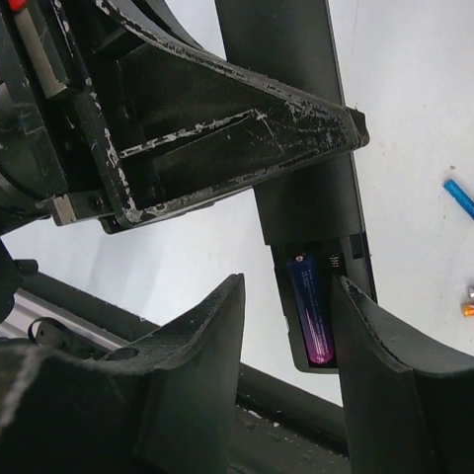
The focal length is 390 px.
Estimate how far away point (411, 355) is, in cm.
7.3
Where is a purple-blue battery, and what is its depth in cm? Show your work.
Pixel: (302, 269)
Endpoints: (301, 257), (324, 363)
Size in the image = sqrt((324 - 301)**2 + (363 - 257)**2) = 108 px
Physical size ~ 4.3 cm
Depth = focal length * physical size / size in the image = 390 * 4.3 / 108 = 15.5 cm
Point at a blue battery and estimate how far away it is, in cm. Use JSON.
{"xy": [451, 187], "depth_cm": 34.9}
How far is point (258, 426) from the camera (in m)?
0.392
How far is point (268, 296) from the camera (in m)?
0.405
